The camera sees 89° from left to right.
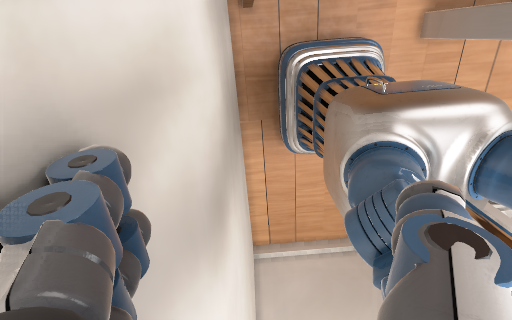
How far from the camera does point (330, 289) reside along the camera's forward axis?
1.492 m

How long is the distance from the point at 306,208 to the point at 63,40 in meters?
1.658

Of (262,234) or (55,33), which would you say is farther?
(262,234)

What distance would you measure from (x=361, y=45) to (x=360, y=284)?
1.273 metres

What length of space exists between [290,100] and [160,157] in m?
1.050

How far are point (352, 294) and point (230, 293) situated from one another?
47.79 inches

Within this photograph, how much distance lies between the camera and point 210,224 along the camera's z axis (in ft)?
1.203

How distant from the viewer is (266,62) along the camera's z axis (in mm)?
1284

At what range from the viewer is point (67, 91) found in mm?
103

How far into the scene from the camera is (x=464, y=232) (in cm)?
7.3

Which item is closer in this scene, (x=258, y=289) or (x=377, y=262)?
(x=377, y=262)

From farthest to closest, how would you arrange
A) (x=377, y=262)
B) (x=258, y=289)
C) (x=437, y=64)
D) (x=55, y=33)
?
(x=258, y=289) > (x=437, y=64) > (x=377, y=262) > (x=55, y=33)

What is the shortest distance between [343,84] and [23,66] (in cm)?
92.9

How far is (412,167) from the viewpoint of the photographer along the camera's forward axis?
455mm

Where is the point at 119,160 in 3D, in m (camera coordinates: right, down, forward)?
(-0.052, 0.000, 0.100)

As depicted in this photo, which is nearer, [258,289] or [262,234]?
[258,289]

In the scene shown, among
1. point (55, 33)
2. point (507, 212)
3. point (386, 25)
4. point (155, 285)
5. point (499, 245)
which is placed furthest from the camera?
point (386, 25)

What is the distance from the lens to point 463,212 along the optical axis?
88mm

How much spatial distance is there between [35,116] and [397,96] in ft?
2.026

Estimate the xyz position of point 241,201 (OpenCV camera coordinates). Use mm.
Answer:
(-57, 163, 1028)

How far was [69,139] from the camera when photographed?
101 millimetres

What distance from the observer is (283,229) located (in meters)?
1.740

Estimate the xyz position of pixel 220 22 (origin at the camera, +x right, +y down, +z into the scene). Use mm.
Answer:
(-104, -404, 770)
